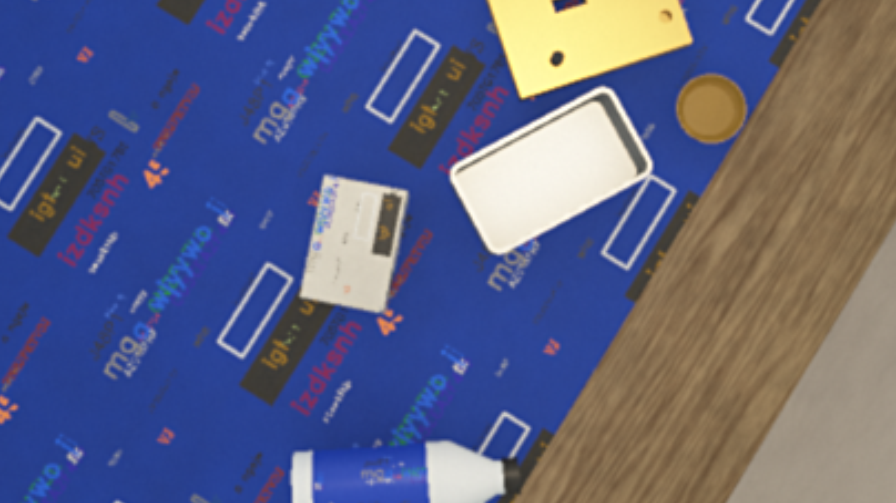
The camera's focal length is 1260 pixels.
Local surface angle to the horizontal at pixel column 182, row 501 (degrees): 0
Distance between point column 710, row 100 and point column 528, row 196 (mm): 173
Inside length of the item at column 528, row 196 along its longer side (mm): 140
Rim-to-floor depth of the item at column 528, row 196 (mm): 57
